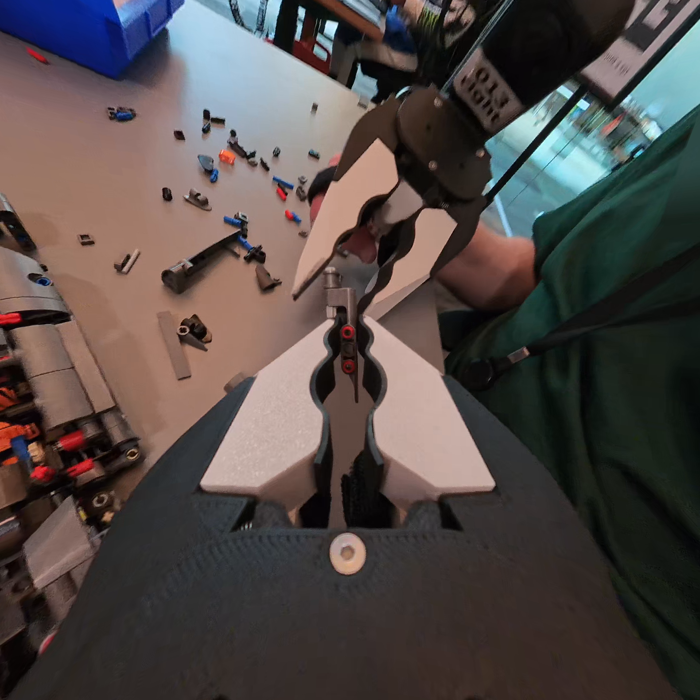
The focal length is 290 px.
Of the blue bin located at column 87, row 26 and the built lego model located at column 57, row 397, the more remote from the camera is the blue bin.
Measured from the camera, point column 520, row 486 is 6.3 centimeters away.
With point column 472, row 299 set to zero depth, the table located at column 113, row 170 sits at -10.7 centimeters.
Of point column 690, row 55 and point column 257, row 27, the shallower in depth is point column 257, row 27.
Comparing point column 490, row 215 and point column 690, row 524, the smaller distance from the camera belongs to point column 690, row 524.
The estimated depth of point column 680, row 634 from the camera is 16.4 centimeters.
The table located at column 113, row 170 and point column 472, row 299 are 37.7 centimeters apart.
